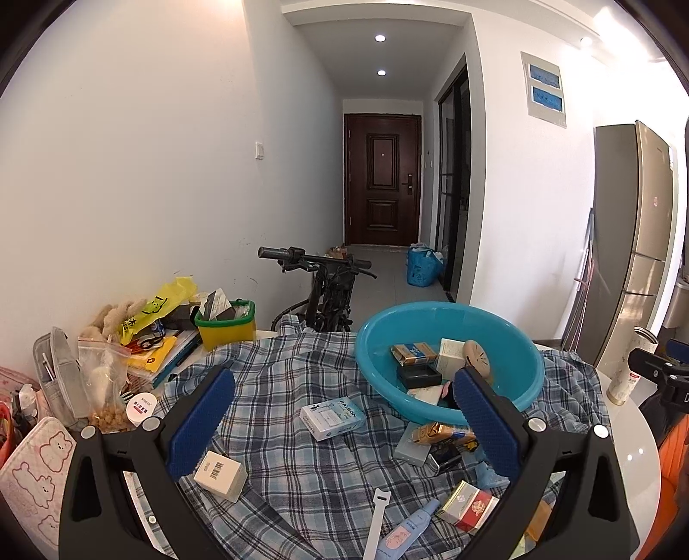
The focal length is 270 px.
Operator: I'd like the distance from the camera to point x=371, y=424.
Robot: 38.9 centimetres
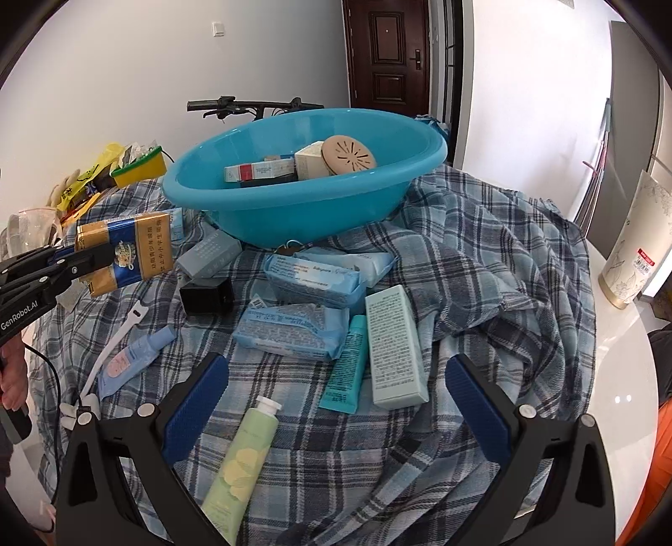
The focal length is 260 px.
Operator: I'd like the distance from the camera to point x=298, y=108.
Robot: 74.1 centimetres
